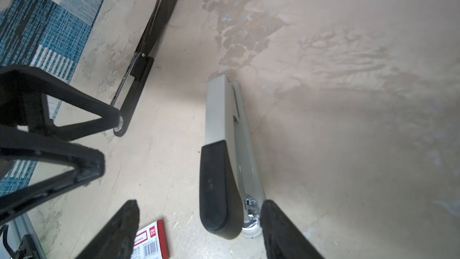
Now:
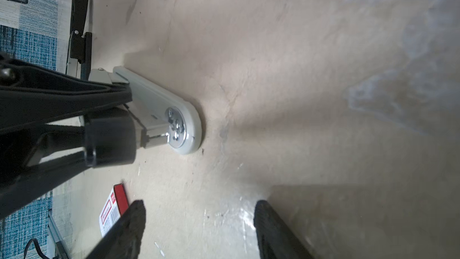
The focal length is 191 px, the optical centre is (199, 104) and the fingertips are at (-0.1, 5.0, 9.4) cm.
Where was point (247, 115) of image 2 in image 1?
[334, 233]
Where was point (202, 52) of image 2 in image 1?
[297, 160]
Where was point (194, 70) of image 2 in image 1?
[283, 169]
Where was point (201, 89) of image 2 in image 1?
[288, 188]
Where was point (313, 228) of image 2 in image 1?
out of view
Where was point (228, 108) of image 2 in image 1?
[315, 218]
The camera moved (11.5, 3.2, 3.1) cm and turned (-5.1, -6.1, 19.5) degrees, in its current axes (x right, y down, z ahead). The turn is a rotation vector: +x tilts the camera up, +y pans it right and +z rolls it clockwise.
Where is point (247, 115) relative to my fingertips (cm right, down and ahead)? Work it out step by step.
Match in image 1: (334, 233)
Lens distortion: small
Corrected for the turn = (334, 233) rotated by (5.1, 6.1, -19.5) degrees = (395, 164)
Disparity in x = 395 − 247 = 148 px
Pixels from centre = 395 − 199 = 196 px
Depth = (focal length × move right − pixels from centre × move ahead) ÷ disparity = (191 × 11.5 − 196 × 3.1) ÷ 148 = (2196.5 − 607.6) ÷ 148 = 1588.9 ÷ 148 = 10.7 cm
Right of the camera = (x − centre x) × depth ÷ focal length = (247 − 199) × 10.7 ÷ 191 = 2.7 cm
Down from the camera = (y − centre y) × depth ÷ focal length = (115 − 104) × 10.7 ÷ 191 = 0.6 cm
From the fingertips = (right, down, depth) − fingertips = (2.7, 0.6, 10.7) − (-0.1, 5.0, 9.4) = (2.8, -4.4, 1.3) cm
If I closed now, would that point be between the fingertips? no
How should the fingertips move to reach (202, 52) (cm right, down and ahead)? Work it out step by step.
Match in image 1: (297, 160)
Lens distortion: small
Corrected for the turn = (297, 160) rotated by (5.1, 6.1, -19.5) degrees = (334, 104)
Disparity in x = 334 − 202 = 132 px
Pixels from centre = 334 − 199 = 135 px
Depth = (focal length × move right − pixels from centre × move ahead) ÷ disparity = (191 × 11.5 − 135 × 3.1) ÷ 132 = (2196.5 − 418.5) ÷ 132 = 1778 ÷ 132 = 13.5 cm
Right of the camera ≈ 0.2 cm
Down from the camera ≈ -3.5 cm
From the fingertips = (right, down, depth) − fingertips = (0.2, -3.5, 13.5) − (-0.1, 5.0, 9.4) = (0.3, -8.5, 4.1) cm
If I closed now, would that point be between the fingertips? no
